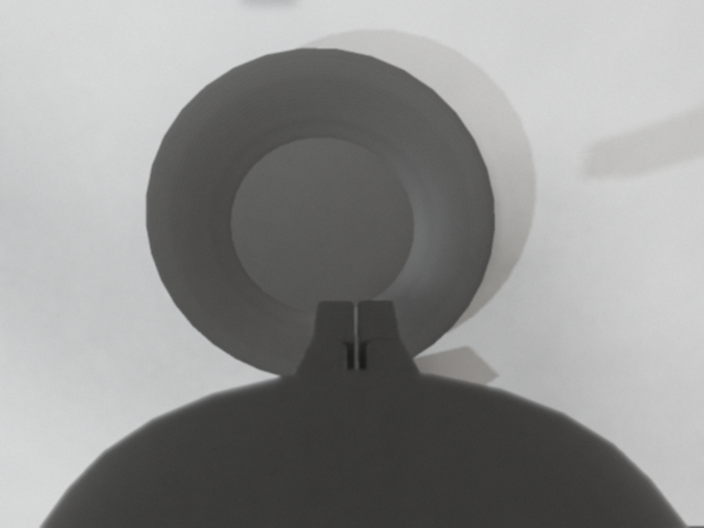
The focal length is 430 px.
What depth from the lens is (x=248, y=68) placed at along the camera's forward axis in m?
0.155

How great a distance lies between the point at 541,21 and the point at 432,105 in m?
0.054

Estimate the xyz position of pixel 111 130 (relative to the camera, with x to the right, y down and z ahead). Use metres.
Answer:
(-0.100, -0.056, 0.177)

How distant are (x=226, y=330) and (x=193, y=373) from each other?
0.044 meters

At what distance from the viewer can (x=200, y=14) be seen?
162 millimetres

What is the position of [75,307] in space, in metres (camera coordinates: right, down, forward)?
(-0.135, 0.021, 0.209)

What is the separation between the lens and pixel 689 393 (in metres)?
0.234

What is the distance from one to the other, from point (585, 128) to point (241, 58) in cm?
14.4

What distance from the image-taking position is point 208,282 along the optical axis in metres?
0.192

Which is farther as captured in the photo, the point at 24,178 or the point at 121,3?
the point at 24,178

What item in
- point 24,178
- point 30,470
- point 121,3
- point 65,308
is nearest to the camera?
point 121,3

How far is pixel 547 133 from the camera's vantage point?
180 mm

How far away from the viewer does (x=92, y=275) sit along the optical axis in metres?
0.202

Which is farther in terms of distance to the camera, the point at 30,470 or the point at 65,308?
the point at 30,470

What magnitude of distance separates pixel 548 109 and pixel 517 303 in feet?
0.295

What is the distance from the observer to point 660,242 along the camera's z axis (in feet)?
0.655

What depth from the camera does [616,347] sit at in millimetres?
222

